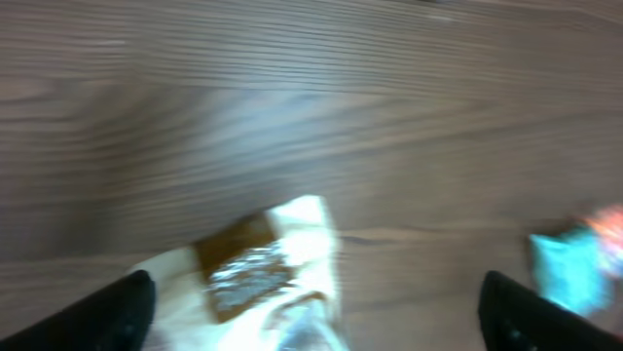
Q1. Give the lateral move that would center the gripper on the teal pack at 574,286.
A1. 11.5 inches right

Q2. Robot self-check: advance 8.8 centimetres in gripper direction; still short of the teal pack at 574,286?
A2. yep

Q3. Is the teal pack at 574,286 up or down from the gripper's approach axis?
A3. down

